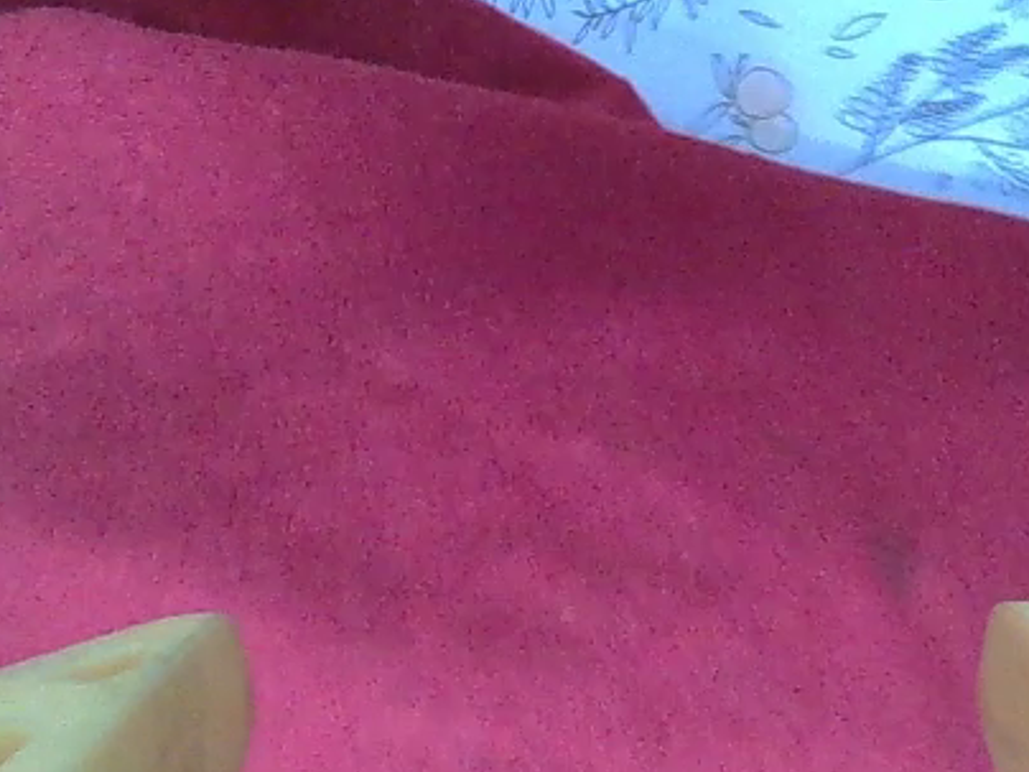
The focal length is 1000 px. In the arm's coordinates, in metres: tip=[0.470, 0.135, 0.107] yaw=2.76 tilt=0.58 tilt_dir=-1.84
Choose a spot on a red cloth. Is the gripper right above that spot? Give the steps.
Red cloth: pixel (610, 467)
Where the gripper would land: (640, 563)
Gap right in the picture ≈ -0.005 m
Gap up in the picture ≈ 0.014 m
Picture right, in the arm's axes = (cos(yaw), sin(yaw)) = (cos(2.76), sin(2.76)) = (-0.928, 0.372)
Picture up, in the arm's axes = (-sin(yaw), cos(yaw)) = (-0.372, -0.928)
Move = gap right × picture right + gap up × picture up = -0.005 × (-0.928, 0.372) + 0.014 × (-0.372, -0.928) = (-0.001, -0.015) m
Target = tip + move = (0.470, 0.135) + (-0.001, -0.015) = (0.469, 0.120) m
Distance to move = √((-0.001)² + (-0.015)²) = 0.015 m
Lined up (within 0.02 m)? 0.015 < 0.02, so yes
